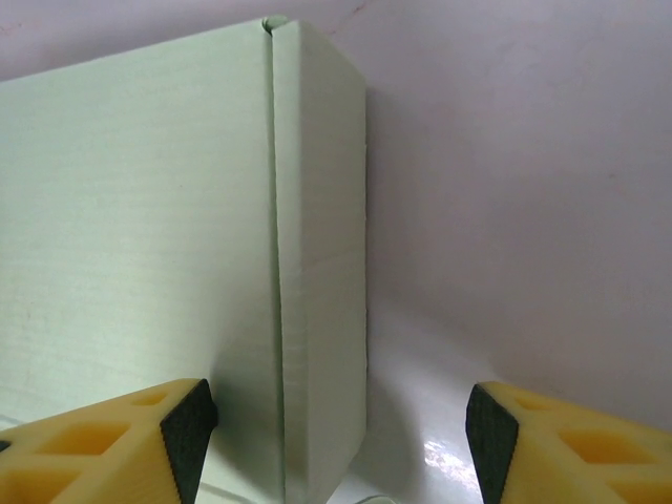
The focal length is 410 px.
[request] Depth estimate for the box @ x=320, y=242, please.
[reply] 9.0cm
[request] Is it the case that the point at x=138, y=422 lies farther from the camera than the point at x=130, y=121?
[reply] no
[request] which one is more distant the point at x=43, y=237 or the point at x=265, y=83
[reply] the point at x=43, y=237
